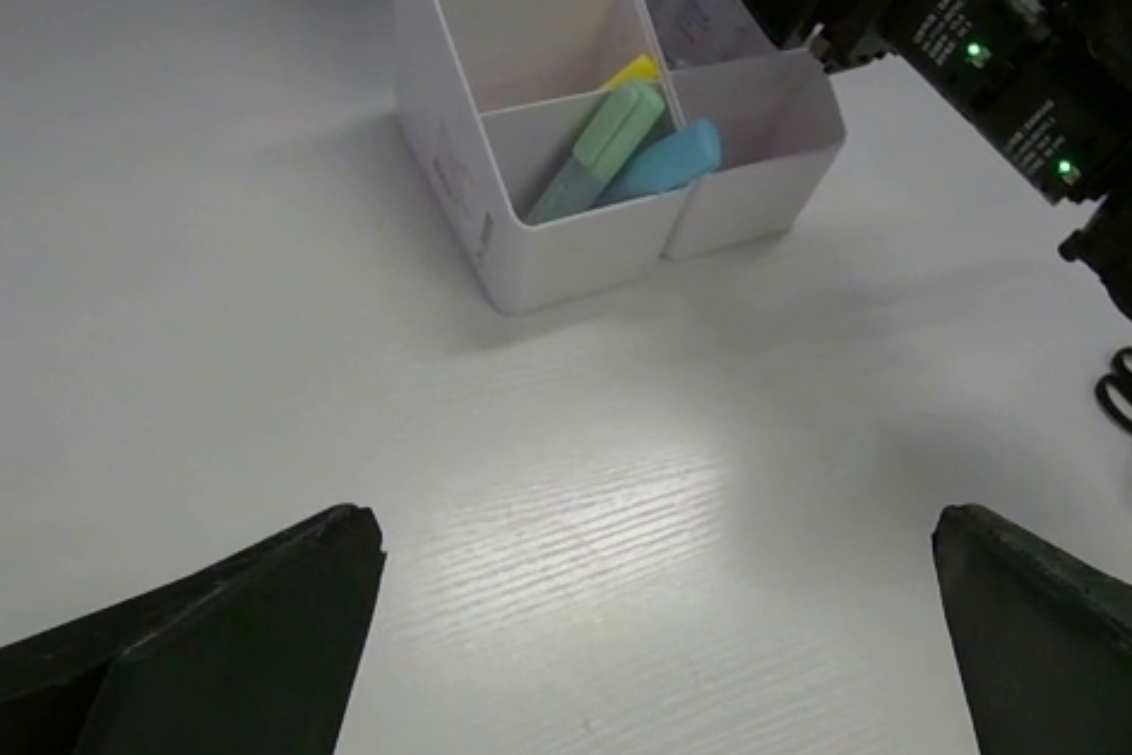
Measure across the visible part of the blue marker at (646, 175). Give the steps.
Real span ≈ 6.3 cm
Endpoints: (599, 199), (719, 139)
Span in the image = sqrt((719 - 599)^2 + (199 - 139)^2) = 134 px
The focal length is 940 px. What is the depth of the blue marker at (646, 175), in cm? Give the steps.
Depth = focal length * real span / span in the image = 940 * 6.3 / 134 = 44.2 cm
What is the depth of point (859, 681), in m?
0.421
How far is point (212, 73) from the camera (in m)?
0.476
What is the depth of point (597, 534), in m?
0.420
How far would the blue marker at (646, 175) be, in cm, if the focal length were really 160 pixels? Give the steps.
Depth = focal length * real span / span in the image = 160 * 6.3 / 134 = 7.5 cm
